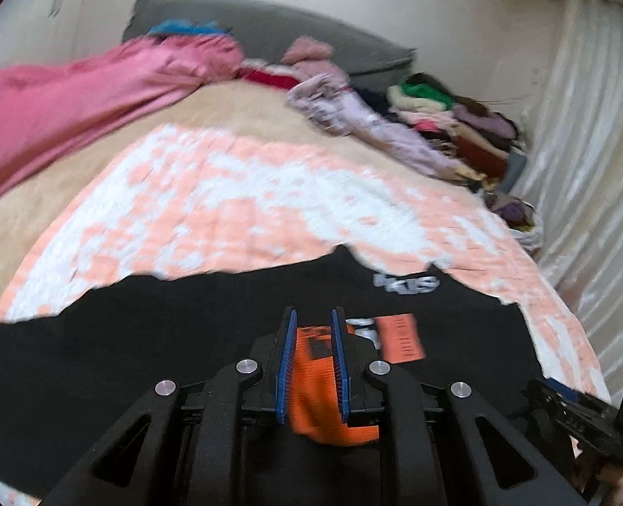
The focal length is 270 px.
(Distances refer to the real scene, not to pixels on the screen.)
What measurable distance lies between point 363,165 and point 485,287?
0.38 metres

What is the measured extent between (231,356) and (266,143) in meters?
0.46

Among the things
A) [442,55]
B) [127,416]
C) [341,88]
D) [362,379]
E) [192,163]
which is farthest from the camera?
[442,55]

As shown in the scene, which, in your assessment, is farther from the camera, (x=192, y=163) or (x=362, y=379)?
(x=192, y=163)

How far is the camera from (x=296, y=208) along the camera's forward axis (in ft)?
1.13

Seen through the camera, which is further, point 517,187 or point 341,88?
point 517,187

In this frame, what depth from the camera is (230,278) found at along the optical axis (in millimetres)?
200

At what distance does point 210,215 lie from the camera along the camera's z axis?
0.922 feet

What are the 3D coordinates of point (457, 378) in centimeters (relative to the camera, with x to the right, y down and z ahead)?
(13.4, 11.5, 19.7)

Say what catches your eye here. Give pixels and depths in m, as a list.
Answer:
- white lettering (407,283): 0.272 m
- black knit sweater (140,344): 0.130 m

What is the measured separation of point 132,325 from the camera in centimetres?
13.4

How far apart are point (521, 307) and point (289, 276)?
40.5 centimetres

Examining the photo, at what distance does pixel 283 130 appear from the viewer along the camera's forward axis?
2.073 feet

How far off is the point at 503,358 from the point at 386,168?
544mm

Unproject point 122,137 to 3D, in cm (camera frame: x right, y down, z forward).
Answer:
(-37.5, -22.9, 39.3)

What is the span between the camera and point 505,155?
1.46 m

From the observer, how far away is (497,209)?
1.31 meters

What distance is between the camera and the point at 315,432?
0.14 metres
